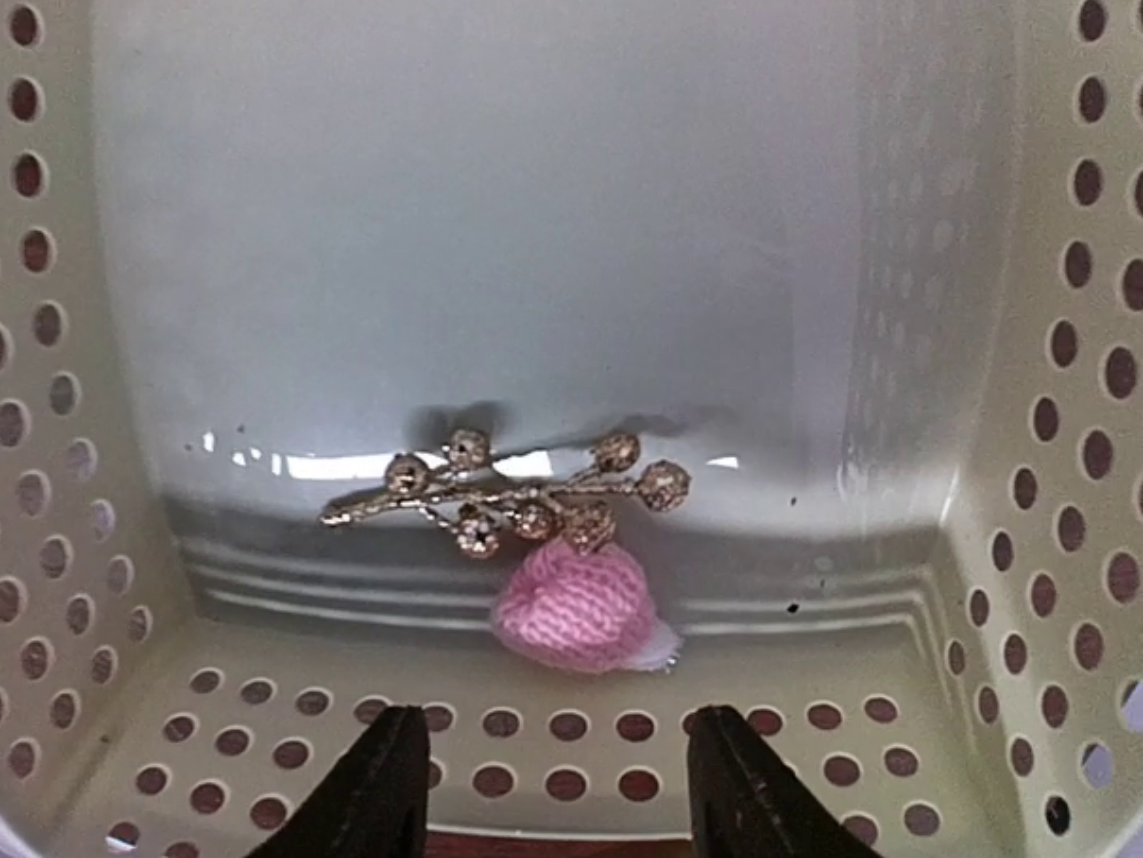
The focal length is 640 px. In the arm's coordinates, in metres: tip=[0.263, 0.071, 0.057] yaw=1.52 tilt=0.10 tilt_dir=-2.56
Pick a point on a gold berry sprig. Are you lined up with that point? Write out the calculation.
Gold berry sprig: at (501, 490)
Where the gripper would land: (565, 643)
Error right in the picture ~ -0.013 m
Error up in the picture ~ 0.025 m
Picture right, in the arm's axes = (cos(yaw), sin(yaw)) = (cos(1.52), sin(1.52)) = (0.051, 0.999)
Picture up, in the arm's axes = (-sin(yaw), cos(yaw)) = (-0.999, 0.051)
Move = error right * picture right + error up * picture up = -0.013 * (0.051, 0.999) + 0.025 * (-0.999, 0.051) = (-0.026, -0.012) m
Goal = tip + move = (0.263, 0.071) + (-0.026, -0.012) = (0.237, 0.059) m
Length of the move = sqrt((-0.026)**2 + (-0.012)**2) = 0.029 m
Lined up (within 0.02 m)? 0.029 >= 0.02, so no
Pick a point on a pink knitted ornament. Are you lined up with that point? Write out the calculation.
Pink knitted ornament: at (577, 607)
Where the gripper would land: (565, 643)
Error right in the picture ~ 0.003 m
Error up in the picture ~ 0.008 m
Picture right, in the arm's axes = (cos(yaw), sin(yaw)) = (cos(1.52), sin(1.52)) = (0.051, 0.999)
Picture up, in the arm's axes = (-sin(yaw), cos(yaw)) = (-0.999, 0.051)
Move = error right * picture right + error up * picture up = 0.003 * (0.051, 0.999) + 0.008 * (-0.999, 0.051) = (-0.008, 0.003) m
Goal = tip + move = (0.263, 0.071) + (-0.008, 0.003) = (0.255, 0.074) m
Length of the move = sqrt((-0.008)**2 + 0.003**2) = 0.009 m
Lined up (within 0.02 m)? 0.009 < 0.02, so yes
